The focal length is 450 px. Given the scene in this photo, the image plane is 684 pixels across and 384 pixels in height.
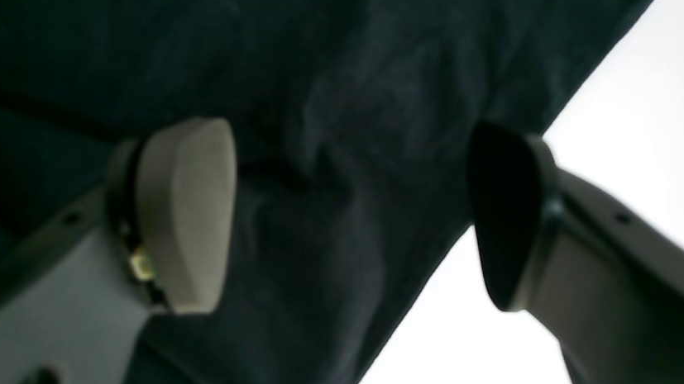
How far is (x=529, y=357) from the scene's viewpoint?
0.243 meters

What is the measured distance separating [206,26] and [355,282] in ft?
0.404

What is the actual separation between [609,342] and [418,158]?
13.8 cm

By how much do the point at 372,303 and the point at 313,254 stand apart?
0.119 ft

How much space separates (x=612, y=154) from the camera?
0.244m

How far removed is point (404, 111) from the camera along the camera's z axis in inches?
7.85

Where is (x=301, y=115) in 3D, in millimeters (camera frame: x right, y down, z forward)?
(-17, -32, 189)

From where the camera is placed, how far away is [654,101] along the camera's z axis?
0.804 ft

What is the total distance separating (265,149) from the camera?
0.623ft

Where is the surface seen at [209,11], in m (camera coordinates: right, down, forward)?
(-0.054, -0.074, 0.183)

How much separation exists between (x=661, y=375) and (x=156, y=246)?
0.080m

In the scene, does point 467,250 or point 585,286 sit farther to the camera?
point 467,250

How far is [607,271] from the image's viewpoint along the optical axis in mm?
69

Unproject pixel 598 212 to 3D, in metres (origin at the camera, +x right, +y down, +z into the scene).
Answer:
(0.043, 0.003, 0.075)

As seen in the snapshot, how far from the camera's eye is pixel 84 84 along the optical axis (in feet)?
0.582

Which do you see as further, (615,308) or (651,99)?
(651,99)

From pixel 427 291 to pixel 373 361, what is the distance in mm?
44

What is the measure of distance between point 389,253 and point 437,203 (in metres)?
0.031

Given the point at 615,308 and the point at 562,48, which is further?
the point at 562,48

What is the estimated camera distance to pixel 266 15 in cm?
18.8

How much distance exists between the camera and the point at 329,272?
19.0 centimetres
